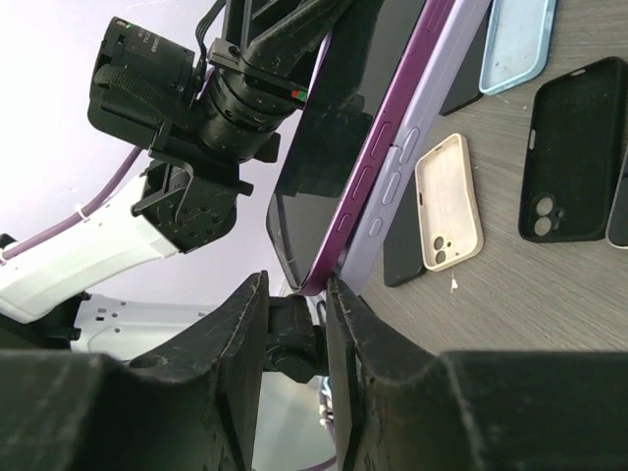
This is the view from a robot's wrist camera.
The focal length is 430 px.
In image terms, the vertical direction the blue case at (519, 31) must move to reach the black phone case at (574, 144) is down.
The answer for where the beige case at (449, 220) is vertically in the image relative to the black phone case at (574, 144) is down.
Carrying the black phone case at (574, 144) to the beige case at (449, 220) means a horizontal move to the left in the frame.
